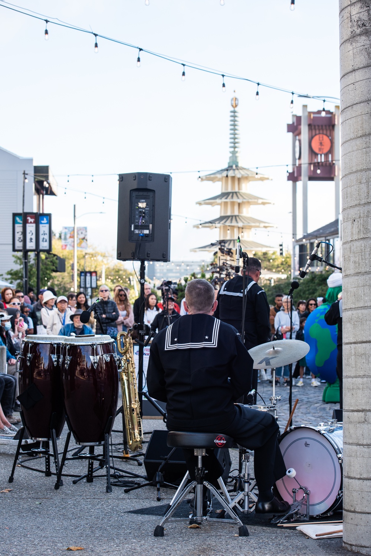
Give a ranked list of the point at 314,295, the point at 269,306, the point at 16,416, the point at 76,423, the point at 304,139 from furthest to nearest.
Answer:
the point at 304,139 → the point at 314,295 → the point at 16,416 → the point at 269,306 → the point at 76,423

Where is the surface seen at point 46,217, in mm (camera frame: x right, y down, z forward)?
(-5860, -2558, 27219)

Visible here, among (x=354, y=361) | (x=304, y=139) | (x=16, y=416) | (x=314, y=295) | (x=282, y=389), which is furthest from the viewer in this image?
(x=304, y=139)

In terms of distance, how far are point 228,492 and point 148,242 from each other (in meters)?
3.58

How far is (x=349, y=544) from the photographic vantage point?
4.07 meters

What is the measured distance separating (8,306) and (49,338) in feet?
21.6

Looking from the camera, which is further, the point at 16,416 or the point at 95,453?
the point at 16,416

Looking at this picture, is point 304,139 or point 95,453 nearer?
point 95,453

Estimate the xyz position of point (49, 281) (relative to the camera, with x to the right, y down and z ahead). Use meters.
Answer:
(-8.87, 0.21, 42.09)

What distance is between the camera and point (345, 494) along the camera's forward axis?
4.13m

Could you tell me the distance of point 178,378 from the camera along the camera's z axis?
4.56m

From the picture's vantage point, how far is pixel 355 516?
4031mm

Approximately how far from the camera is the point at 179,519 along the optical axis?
4613 millimetres

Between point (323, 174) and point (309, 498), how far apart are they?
164 ft

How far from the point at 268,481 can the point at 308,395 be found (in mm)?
7740

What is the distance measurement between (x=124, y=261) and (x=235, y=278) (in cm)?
181

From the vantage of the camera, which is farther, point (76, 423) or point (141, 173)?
point (141, 173)

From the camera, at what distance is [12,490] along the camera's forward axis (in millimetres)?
5770

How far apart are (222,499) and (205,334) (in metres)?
1.16

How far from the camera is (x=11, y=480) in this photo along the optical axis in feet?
19.8

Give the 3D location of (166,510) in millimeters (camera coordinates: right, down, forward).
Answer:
(-143, 1766, 4910)

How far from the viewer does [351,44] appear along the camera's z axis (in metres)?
4.23

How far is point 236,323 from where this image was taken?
7.23m
